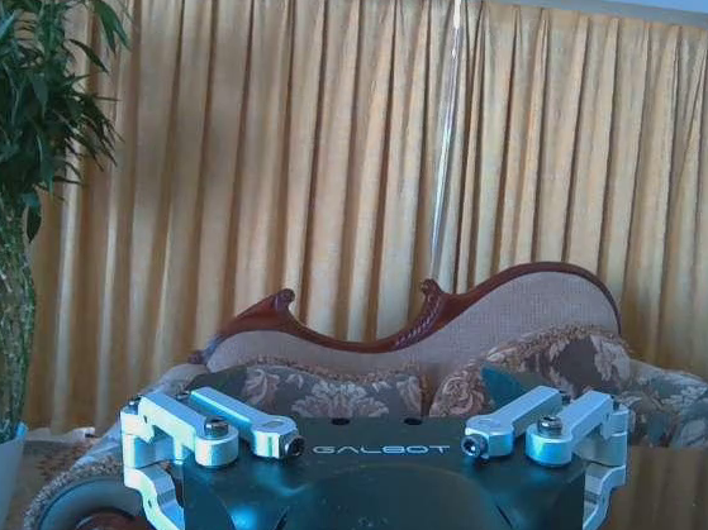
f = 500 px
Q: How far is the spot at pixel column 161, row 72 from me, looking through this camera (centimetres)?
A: Close to 231.5 centimetres.
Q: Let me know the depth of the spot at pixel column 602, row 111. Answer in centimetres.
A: Maybe 260.0 centimetres.
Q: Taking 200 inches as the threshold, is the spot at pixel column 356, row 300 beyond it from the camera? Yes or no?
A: no
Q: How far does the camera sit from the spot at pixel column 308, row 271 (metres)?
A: 2.443 metres from the camera.
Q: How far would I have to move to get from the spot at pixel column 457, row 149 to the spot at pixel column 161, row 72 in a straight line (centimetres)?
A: It comes to 147.7 centimetres.
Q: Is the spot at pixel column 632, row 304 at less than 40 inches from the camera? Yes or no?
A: no
